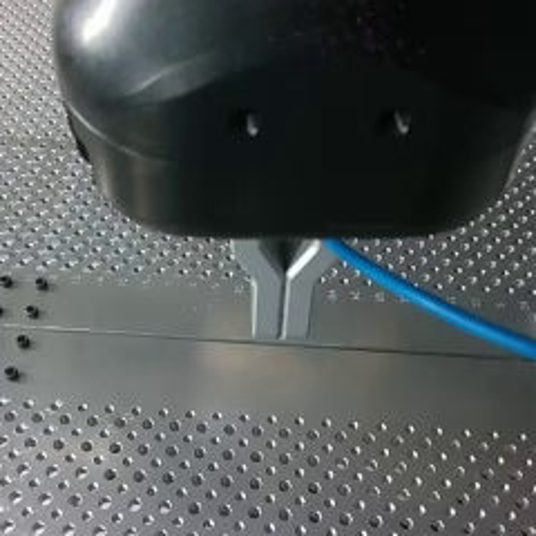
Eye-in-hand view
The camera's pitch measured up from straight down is 42°.
